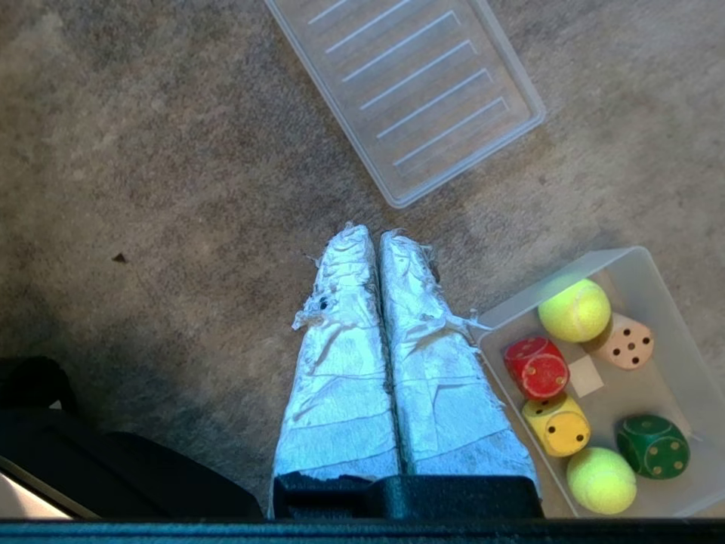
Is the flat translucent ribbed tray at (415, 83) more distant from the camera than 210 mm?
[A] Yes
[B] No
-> [A]
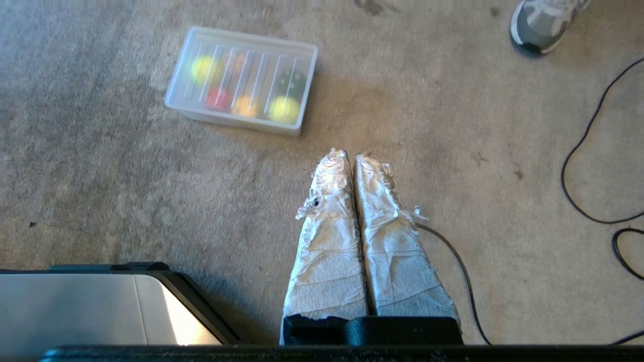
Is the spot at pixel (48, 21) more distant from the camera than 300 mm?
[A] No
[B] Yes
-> [B]
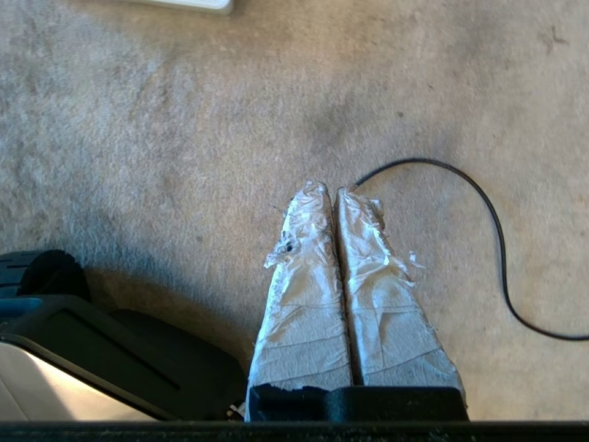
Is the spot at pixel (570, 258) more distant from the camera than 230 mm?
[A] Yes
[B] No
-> [A]
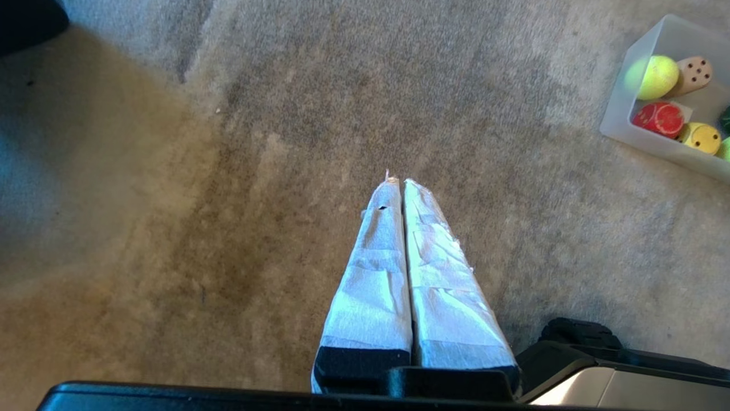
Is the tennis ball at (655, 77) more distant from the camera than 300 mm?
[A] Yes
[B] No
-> [A]
